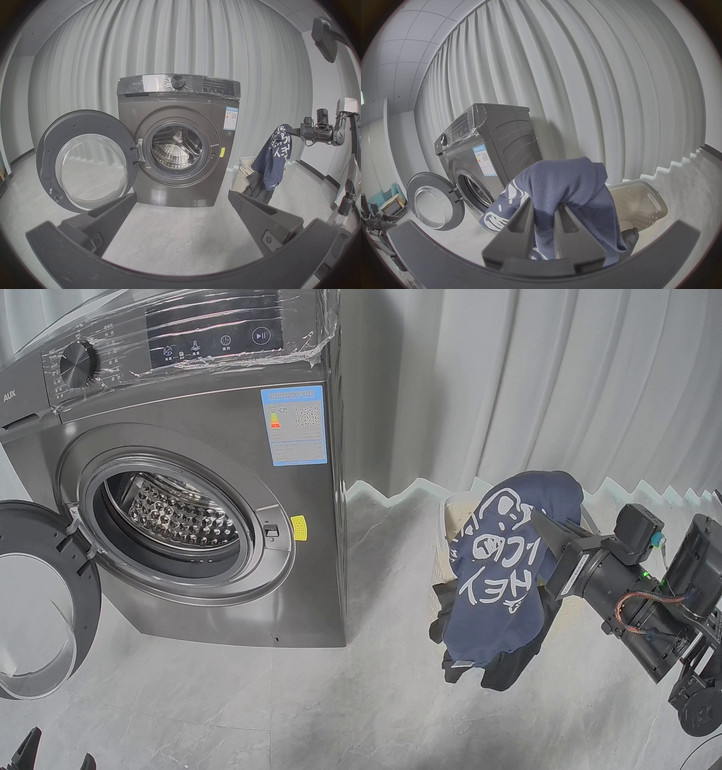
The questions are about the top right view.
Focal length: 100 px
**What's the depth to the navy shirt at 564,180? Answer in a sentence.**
The range from the camera to the navy shirt at 564,180 is 7.2 cm.

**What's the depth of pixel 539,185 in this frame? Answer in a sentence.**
Looking through the camera, pixel 539,185 is about 7.3 cm away.

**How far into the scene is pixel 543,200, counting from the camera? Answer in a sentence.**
The camera sees pixel 543,200 at a depth of 7.1 cm.

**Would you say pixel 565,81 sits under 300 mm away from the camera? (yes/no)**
no

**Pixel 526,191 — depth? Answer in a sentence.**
Pixel 526,191 sits 7.9 cm from the camera.

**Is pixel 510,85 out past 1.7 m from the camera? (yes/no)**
no

